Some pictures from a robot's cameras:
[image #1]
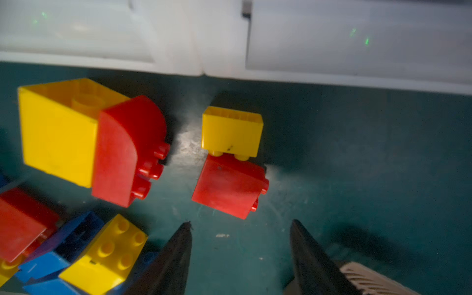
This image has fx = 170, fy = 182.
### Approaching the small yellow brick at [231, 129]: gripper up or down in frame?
up

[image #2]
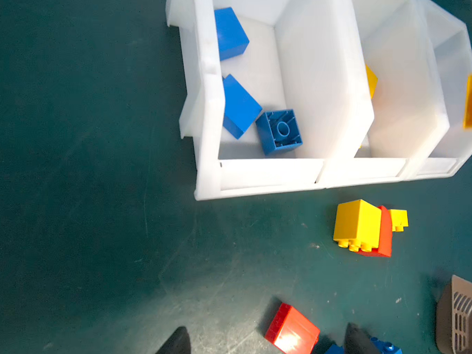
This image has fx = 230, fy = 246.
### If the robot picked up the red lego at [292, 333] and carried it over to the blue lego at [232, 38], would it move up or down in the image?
up

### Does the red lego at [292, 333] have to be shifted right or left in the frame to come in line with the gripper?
left

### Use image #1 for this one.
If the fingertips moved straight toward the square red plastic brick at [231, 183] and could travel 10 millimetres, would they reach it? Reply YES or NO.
NO

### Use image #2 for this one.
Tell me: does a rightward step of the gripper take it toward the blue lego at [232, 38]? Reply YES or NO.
NO

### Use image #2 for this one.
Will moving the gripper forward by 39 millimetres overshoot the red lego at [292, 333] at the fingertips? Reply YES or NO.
NO

